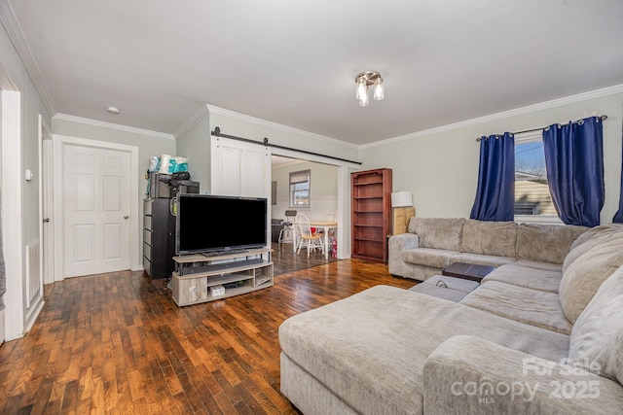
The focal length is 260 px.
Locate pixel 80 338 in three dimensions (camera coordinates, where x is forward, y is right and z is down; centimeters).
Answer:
(210, -189, 107)

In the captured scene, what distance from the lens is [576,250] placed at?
2146mm

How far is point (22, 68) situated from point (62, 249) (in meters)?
2.56

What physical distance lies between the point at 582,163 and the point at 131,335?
201 inches

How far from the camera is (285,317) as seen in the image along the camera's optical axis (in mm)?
2514

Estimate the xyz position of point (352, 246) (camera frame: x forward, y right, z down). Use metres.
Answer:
(5.43, 0.87, 0.82)

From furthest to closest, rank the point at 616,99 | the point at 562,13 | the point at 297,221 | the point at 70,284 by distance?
the point at 297,221, the point at 70,284, the point at 616,99, the point at 562,13

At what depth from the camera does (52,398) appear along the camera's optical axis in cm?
146

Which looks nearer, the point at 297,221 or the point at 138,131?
the point at 138,131

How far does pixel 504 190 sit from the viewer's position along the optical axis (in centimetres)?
367

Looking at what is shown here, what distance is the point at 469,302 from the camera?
5.73 feet

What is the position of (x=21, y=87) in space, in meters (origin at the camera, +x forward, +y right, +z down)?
(2.18, -2.46, -1.02)

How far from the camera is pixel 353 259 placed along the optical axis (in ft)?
17.4

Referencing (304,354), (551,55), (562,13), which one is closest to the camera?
(304,354)

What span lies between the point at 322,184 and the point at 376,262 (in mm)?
2798

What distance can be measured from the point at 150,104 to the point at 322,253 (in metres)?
4.24

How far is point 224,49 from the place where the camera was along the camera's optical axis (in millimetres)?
2199

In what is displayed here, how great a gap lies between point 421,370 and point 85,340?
8.35 ft

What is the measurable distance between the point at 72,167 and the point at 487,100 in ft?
19.4

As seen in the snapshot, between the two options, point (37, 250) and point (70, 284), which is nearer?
point (37, 250)

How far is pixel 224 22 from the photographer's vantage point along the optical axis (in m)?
1.89

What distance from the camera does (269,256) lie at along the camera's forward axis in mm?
3686

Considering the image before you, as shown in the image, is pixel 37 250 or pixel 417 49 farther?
pixel 37 250
